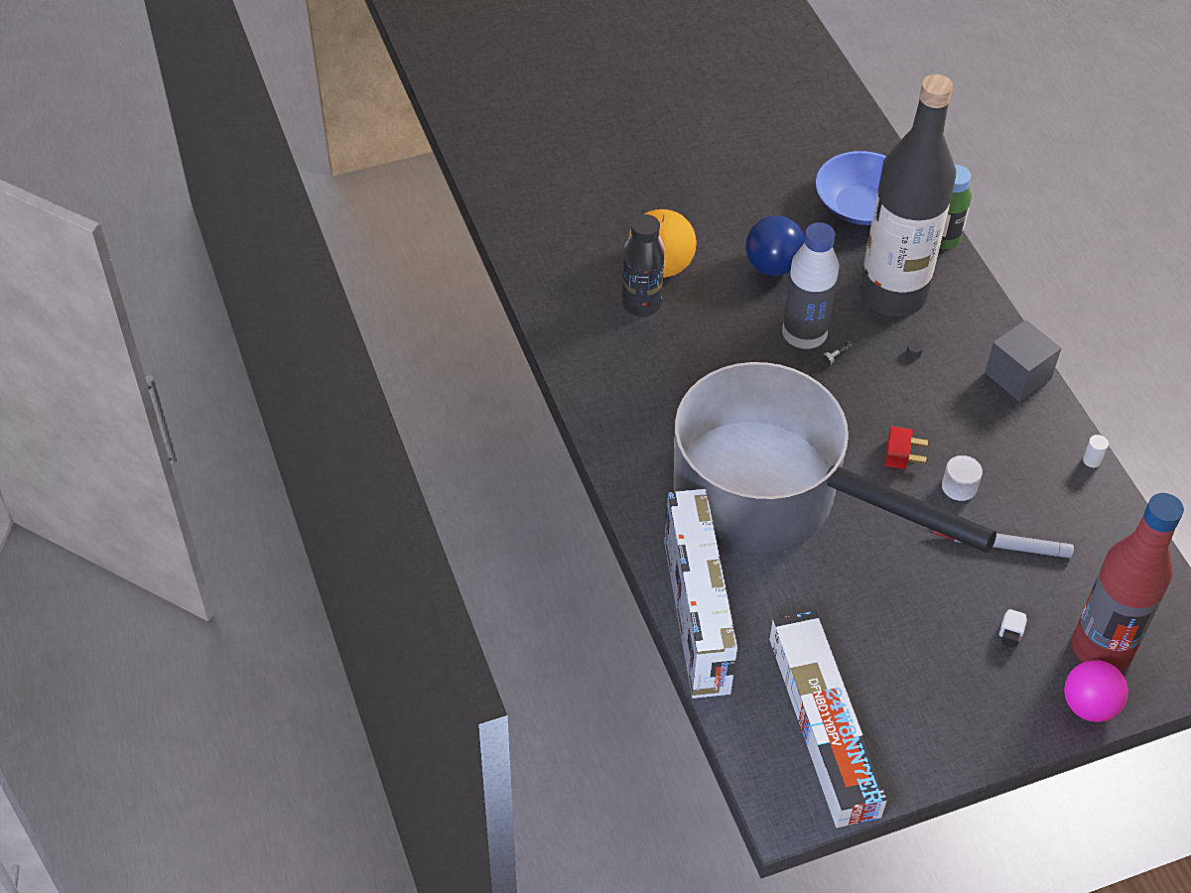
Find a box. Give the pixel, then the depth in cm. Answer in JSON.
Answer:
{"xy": [700, 594], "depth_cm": 167.3}

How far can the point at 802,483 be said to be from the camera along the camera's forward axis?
185.4cm

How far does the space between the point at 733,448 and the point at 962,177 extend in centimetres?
41.2

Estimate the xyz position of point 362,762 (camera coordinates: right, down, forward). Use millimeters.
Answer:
(-310, 421, 2415)

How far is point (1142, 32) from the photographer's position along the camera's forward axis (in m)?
3.334

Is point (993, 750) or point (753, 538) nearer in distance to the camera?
point (993, 750)

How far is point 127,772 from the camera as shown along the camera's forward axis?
2402mm

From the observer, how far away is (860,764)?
1624mm

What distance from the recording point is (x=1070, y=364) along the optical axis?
284.9 centimetres

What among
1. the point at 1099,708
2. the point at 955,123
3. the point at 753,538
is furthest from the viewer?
the point at 955,123

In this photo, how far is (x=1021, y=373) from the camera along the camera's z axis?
6.232 feet

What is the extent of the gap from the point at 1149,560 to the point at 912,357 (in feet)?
1.433

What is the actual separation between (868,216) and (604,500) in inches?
19.80

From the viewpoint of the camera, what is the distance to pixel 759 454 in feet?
6.153

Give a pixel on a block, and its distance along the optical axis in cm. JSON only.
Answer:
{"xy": [1022, 360], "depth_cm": 189.6}

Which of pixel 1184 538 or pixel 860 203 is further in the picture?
pixel 1184 538

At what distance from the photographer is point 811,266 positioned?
1875mm

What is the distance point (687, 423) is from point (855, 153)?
1.522 ft

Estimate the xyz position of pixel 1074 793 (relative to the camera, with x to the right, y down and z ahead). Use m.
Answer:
(0.634, 0.459, 2.401)
